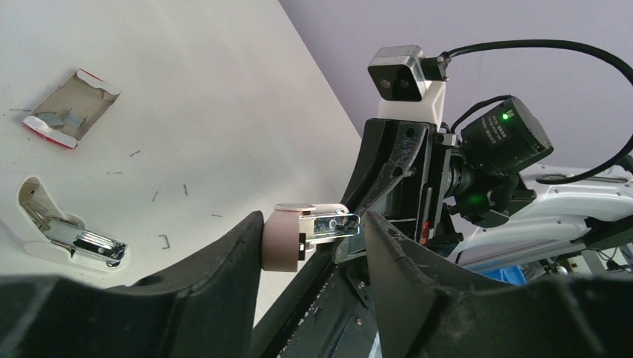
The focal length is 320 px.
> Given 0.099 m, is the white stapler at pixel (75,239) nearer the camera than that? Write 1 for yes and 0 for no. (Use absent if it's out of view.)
0
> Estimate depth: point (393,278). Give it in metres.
0.090 m
